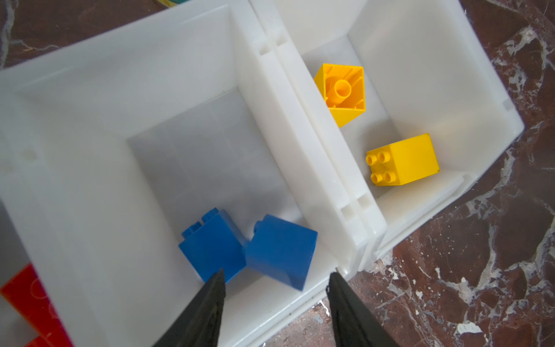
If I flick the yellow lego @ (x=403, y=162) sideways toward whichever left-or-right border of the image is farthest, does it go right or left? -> Left
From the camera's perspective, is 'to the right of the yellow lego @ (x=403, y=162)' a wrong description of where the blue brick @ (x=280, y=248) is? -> Yes
